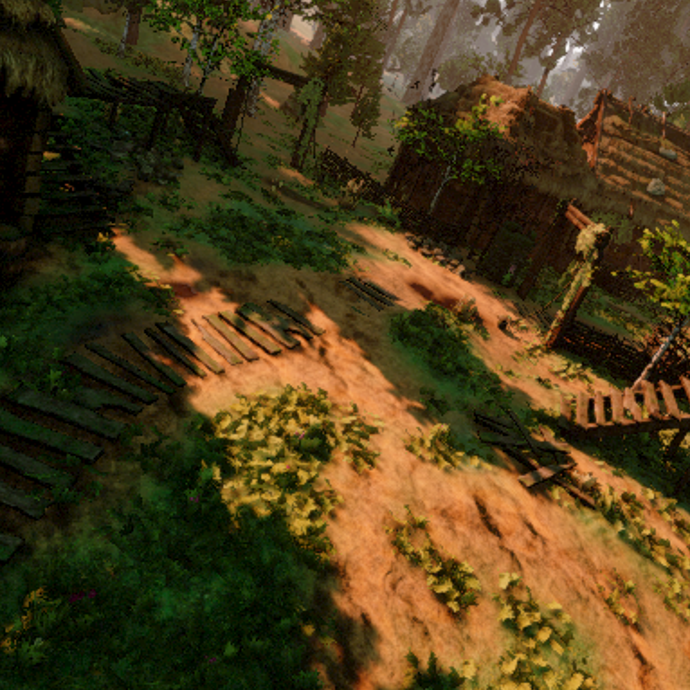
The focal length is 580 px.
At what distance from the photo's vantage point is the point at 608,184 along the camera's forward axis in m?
25.1

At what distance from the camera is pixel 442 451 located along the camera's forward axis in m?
10.1

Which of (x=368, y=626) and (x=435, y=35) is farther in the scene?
(x=435, y=35)

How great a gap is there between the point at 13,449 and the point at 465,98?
22501mm

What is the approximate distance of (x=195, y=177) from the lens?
16.9 m

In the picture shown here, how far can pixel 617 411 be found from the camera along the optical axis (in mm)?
11681

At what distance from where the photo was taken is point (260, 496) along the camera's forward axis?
7.86 meters

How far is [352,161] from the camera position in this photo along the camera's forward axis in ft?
104

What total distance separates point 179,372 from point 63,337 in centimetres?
177

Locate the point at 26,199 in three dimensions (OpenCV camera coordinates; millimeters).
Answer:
(-5320, -2500, 9975)

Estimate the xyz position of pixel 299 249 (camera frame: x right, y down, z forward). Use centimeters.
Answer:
(-117, -262, 1549)

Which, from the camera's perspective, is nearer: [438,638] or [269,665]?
[269,665]

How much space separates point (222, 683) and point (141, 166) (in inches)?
497

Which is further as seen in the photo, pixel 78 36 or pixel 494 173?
pixel 78 36

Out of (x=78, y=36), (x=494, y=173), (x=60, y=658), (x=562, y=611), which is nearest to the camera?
(x=60, y=658)

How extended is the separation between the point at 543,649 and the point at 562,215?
13785mm

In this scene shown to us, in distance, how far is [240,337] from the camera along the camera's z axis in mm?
11031

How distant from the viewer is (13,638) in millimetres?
5540

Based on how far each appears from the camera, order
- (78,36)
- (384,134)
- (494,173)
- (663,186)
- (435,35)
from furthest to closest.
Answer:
(435,35) > (384,134) > (78,36) > (663,186) > (494,173)

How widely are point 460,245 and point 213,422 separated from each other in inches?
637

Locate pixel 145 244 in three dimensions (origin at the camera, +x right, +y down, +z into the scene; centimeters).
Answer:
(-432, -226, 1282)

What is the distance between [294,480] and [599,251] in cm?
1119

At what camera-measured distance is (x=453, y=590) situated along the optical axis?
7.77m
